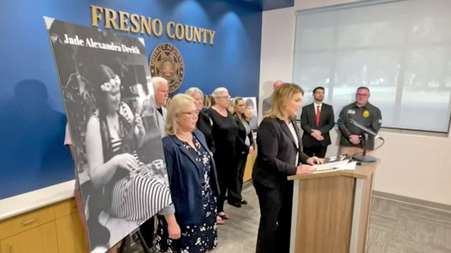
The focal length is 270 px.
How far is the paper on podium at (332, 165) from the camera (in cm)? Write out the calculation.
Endpoints: (313, 167), (356, 164)
Actual size ≈ 30.6 cm
Size in pixels = √((356 - 313)² + (167 - 164)²) = 43 px
Depth = focal length × actual size / size in pixels = 270 × 30.6 / 43 = 192.1 cm
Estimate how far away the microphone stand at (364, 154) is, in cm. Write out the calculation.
Endpoints: (365, 132), (365, 162)
Actual size ≈ 22.4 cm
Size in pixels = 162 - 132 = 30 px
Depth = focal length × actual size / size in pixels = 270 × 22.4 / 30 = 201.6 cm
